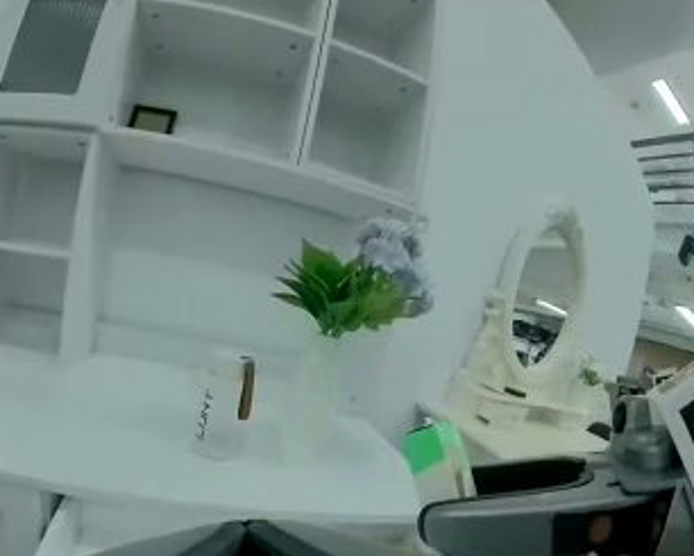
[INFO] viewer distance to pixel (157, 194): 81.7 cm
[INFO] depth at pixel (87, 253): 58.5 cm
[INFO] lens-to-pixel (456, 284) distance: 125.9 cm
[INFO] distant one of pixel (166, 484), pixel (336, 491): pixel (336, 491)
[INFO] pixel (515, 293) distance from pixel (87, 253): 139.6 cm
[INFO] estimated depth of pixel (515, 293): 134.1 cm
